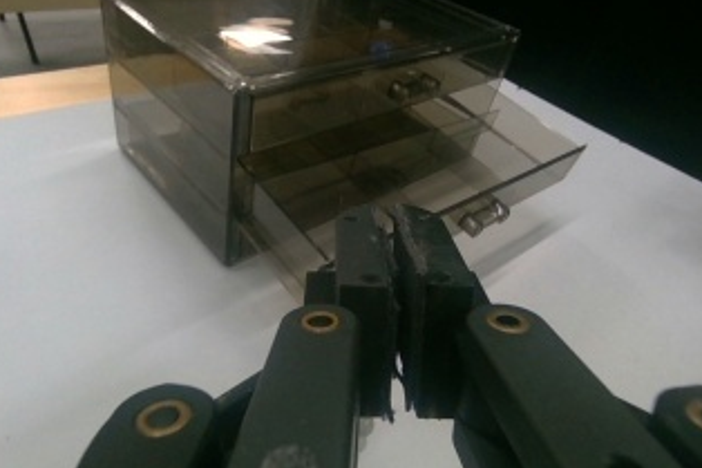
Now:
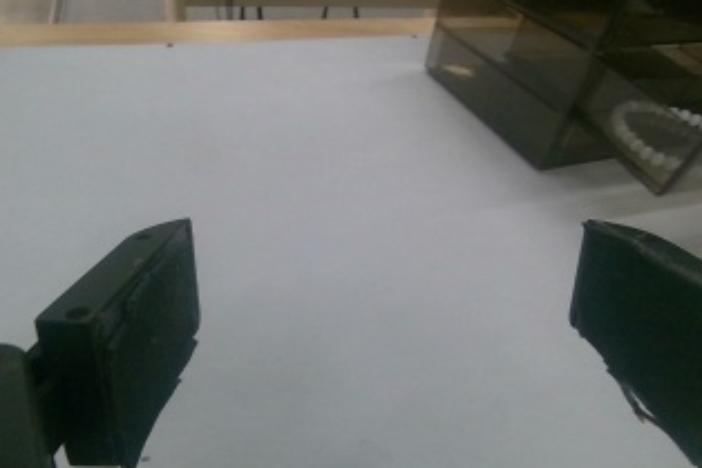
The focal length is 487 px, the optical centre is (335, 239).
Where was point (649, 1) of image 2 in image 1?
[269, 106]
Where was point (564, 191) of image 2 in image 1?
[252, 285]
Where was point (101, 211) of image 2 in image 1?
out of view
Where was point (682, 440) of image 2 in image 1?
on the gripper
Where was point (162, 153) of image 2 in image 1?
out of view
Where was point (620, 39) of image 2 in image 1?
[253, 143]
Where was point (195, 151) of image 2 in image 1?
out of view
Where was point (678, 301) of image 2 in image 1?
on the gripper
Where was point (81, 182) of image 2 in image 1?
out of view
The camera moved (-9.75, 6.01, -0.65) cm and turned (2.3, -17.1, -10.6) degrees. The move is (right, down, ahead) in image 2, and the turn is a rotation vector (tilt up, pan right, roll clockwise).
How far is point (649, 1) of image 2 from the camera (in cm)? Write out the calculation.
Match in image 1: (269, 106)
Lens distortion: small
Corrected for the turn = (269, 106) rotated by (-2.3, 17.1, 10.6) degrees = (439, 129)
Shift in x = 439 - 649 = -210 px
Pixels from centre = 439 - 335 = 104 px
Depth = (focal length * move right - pixels from centre * move ahead) / shift = (487 * (-9.75) - 104 * (-0.65)) / (-210) = (-4748.25 - (-67.6)) / (-210) = -4680.65 / (-210) = 22.3 cm
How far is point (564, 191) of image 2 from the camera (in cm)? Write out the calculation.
Match in image 1: (252, 285)
Lens distortion: small
Corrected for the turn = (252, 285) rotated by (-2.3, 17.1, 10.6) degrees = (389, 302)
Shift in x = 389 - 564 = -175 px
Pixels from centre = 389 - 335 = 54 px
Depth = (focal length * move right - pixels from centre * move ahead) / shift = (487 * (-9.75) - 54 * (-0.65)) / (-175) = (-4748.25 - (-35.1)) / (-175) = -4713.15 / (-175) = 26.9 cm
